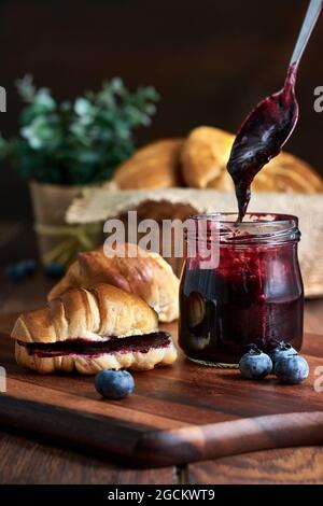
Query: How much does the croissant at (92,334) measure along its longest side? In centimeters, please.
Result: 8 cm
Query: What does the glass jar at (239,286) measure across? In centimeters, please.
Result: 6 cm
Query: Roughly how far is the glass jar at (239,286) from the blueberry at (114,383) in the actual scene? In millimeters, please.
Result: 91 mm
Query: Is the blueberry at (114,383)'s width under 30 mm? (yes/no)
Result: Yes
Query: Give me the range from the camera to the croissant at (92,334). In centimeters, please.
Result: 65 cm
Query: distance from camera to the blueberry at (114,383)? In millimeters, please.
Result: 599 mm
